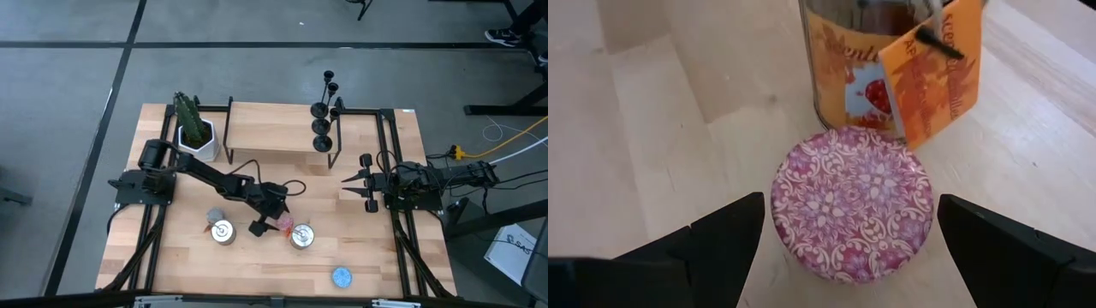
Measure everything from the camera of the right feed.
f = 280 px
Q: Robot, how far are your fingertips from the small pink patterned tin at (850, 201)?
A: 0.1 inches
